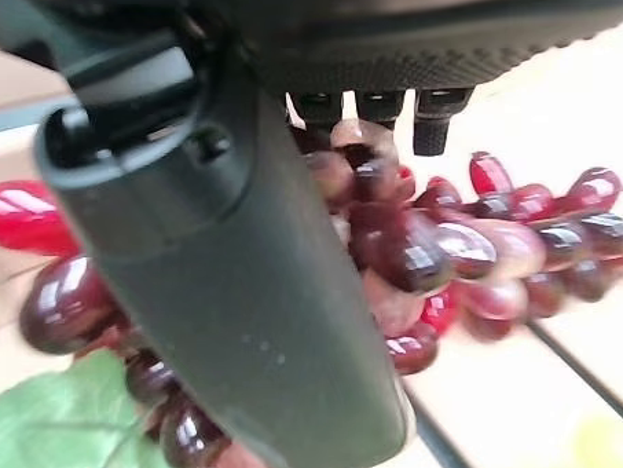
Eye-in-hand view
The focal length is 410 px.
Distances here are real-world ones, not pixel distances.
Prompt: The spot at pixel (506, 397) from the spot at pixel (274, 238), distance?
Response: 15.2 centimeters

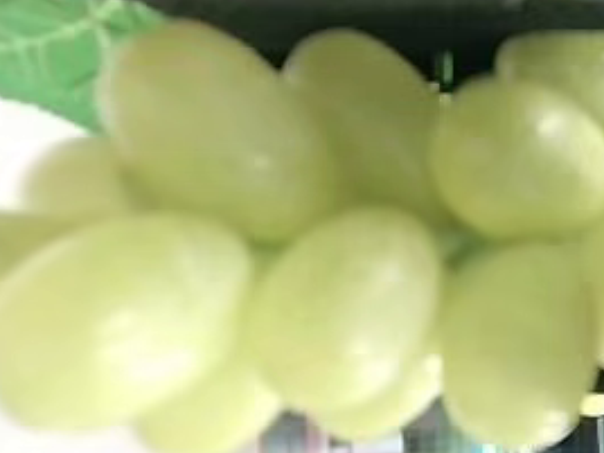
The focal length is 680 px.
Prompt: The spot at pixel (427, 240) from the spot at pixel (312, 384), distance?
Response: 2.0 centimeters

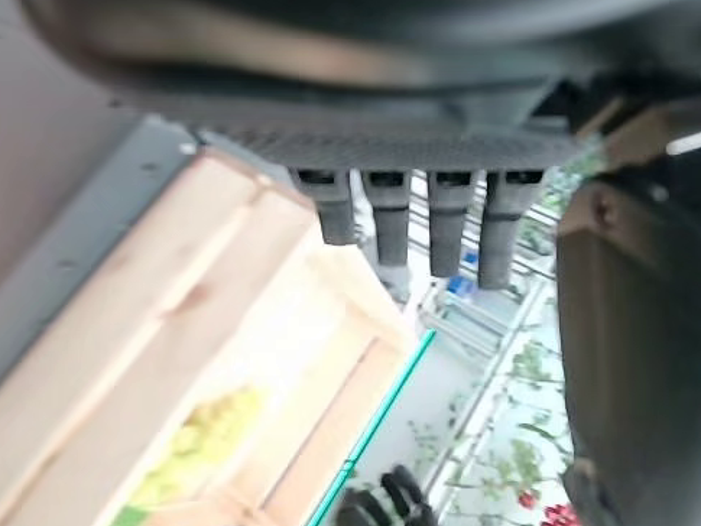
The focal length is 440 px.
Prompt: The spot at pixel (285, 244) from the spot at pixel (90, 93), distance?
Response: 19.1 centimeters

